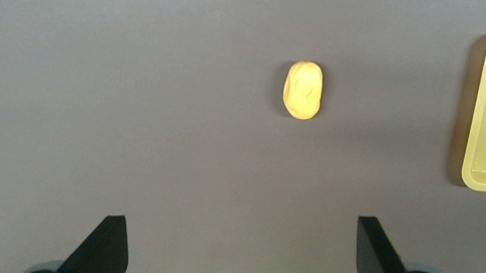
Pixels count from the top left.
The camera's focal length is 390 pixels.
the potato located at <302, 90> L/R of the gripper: right
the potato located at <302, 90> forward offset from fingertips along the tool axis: 40.3cm
